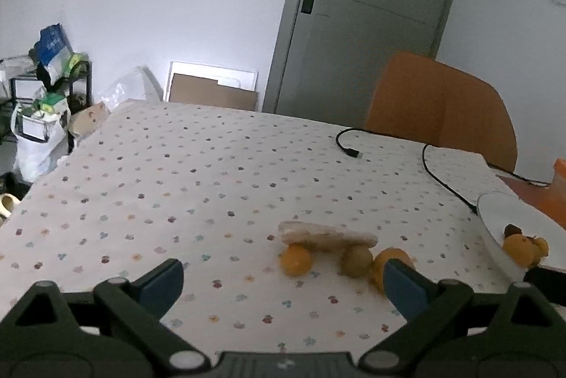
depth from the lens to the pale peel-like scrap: 25.5 centimetres
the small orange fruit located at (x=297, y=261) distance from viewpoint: 24.8 centimetres
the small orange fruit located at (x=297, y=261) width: 2.5 centimetres
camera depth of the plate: 38.3 centimetres
